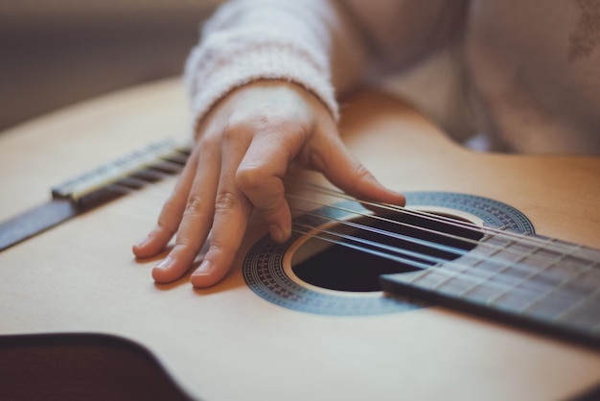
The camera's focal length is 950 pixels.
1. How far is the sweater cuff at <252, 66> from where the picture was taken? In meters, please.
0.525 m
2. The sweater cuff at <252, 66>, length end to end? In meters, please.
0.080 m
